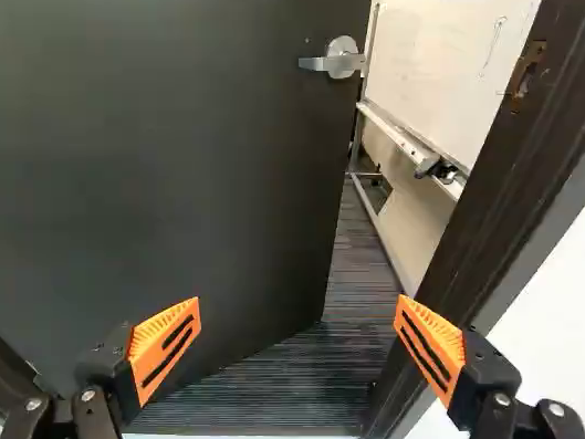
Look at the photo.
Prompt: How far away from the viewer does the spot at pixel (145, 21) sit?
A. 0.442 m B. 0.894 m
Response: A. 0.442 m

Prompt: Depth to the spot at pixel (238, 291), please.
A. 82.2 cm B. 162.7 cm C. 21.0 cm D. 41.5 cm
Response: A. 82.2 cm

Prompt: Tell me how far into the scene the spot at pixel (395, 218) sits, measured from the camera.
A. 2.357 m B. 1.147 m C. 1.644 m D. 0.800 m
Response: C. 1.644 m

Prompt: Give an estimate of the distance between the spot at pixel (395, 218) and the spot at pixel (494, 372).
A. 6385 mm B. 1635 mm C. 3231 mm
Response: B. 1635 mm

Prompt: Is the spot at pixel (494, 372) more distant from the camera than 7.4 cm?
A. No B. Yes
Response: B. Yes

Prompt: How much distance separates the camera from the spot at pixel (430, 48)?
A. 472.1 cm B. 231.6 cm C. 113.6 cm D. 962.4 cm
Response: C. 113.6 cm

